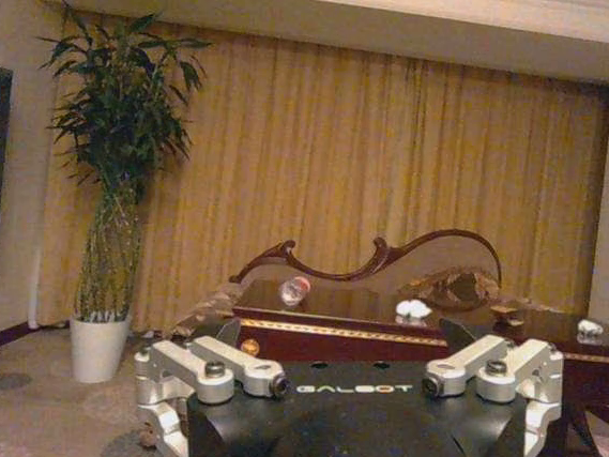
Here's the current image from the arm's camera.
The distance between the camera and the spot at (247, 10) comes out to 9 ft.
In camera coordinates, the spot at (246, 136) has a depth of 10 ft.
The estimated depth of the spot at (6, 188) from the camera is 9 ft.
The distance separating the spot at (246, 136) and the spot at (247, 10) is roughly 3 ft.
The distance from the camera to the spot at (258, 206) is 10 ft.
Of the spot at (137, 103) and the spot at (36, 87), the shallower in depth is the spot at (137, 103).
Seen from the camera, the spot at (187, 180) lies at a depth of 10 ft.
